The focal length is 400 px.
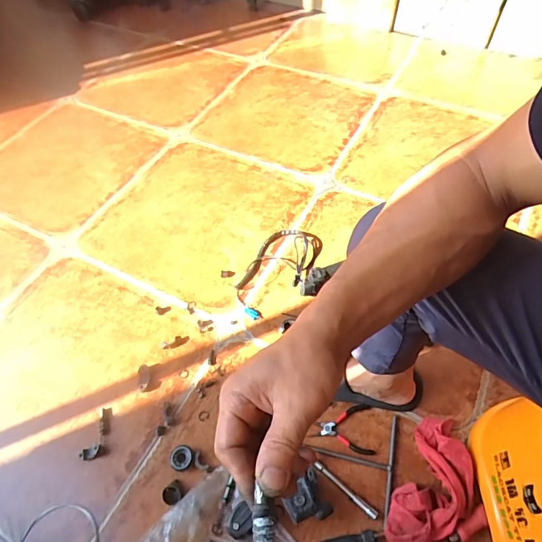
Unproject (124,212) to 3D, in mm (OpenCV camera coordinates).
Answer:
(-370, -147, 1018)

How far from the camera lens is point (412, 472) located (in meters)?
0.671

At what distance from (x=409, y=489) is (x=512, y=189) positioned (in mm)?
528

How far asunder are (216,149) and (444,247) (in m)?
0.915

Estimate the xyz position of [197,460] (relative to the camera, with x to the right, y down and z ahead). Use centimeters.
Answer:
(-12.5, 32.2, 68.2)

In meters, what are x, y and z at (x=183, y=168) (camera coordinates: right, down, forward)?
(-0.238, -0.279, 1.090)

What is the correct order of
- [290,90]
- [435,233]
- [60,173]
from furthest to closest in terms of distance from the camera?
[290,90]
[60,173]
[435,233]

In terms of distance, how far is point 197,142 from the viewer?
1.148 meters

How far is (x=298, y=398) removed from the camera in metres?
0.250

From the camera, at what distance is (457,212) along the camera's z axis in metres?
0.317

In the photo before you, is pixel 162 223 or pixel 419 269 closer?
pixel 419 269

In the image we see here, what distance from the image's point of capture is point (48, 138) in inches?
46.62

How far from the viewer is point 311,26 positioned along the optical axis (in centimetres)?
138.7

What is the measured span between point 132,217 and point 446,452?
845 millimetres

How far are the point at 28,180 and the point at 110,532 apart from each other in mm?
901

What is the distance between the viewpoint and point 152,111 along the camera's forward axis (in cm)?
123.4

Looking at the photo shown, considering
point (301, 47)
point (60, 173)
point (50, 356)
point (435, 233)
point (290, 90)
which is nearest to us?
point (435, 233)

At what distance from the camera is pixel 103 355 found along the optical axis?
817 millimetres

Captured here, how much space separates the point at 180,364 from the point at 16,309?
1.299 feet

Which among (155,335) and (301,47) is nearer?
(155,335)

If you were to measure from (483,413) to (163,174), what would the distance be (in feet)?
3.021

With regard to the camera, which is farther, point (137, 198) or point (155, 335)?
point (137, 198)

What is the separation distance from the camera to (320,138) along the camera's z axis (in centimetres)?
114.0
